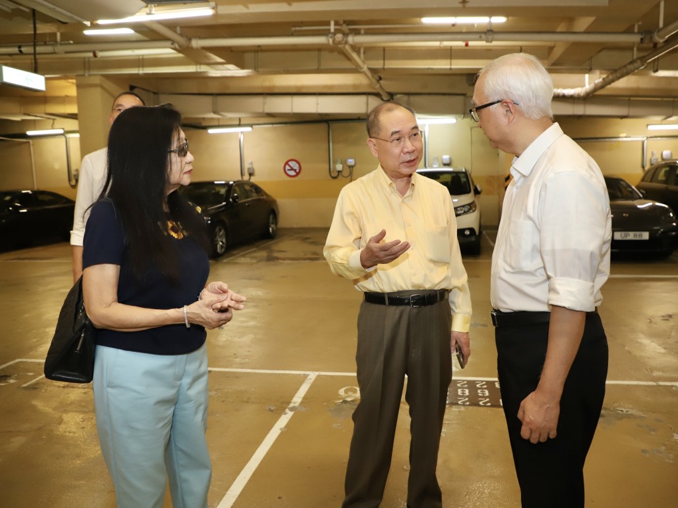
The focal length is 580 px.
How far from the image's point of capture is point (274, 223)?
13493mm

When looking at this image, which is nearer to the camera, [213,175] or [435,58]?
[435,58]

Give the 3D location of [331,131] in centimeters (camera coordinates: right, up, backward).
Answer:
(-19, 323, -1535)

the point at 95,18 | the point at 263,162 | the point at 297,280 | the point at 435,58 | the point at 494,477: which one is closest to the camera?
the point at 494,477

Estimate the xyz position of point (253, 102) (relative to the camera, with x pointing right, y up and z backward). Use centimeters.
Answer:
(-190, 338, -1296)

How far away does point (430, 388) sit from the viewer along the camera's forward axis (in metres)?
2.39

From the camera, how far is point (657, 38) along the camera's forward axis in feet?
23.3

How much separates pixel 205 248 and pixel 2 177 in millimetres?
17287

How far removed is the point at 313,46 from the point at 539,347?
9006 millimetres

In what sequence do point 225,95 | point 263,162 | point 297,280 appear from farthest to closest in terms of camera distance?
1. point 263,162
2. point 225,95
3. point 297,280

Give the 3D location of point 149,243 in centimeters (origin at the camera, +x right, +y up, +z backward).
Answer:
(-55, 3, -169)

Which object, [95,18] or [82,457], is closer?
[82,457]

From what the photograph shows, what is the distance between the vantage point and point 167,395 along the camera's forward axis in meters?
1.79

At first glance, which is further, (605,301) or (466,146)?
(466,146)

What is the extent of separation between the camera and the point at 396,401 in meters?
2.39

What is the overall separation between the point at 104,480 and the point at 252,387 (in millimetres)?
1349

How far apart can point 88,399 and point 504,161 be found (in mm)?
12630

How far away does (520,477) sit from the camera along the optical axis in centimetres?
176

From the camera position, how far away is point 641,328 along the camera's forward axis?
536 cm

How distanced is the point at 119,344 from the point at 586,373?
135 centimetres

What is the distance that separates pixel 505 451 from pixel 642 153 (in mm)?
14890

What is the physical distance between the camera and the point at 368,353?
7.77ft

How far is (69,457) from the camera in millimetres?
3085
